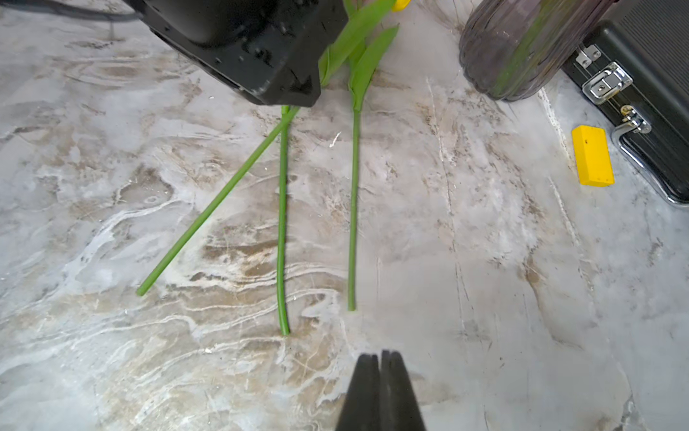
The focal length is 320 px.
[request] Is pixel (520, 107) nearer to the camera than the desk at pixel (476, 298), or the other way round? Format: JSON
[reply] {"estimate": "desk at pixel (476, 298)"}
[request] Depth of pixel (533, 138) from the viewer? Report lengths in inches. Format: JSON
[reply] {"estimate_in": 12.5}
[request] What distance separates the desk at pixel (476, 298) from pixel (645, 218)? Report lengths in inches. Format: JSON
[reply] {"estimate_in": 8.7}
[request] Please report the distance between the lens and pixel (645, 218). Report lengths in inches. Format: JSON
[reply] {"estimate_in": 12.4}
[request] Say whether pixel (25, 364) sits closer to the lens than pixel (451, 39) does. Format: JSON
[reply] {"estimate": true}
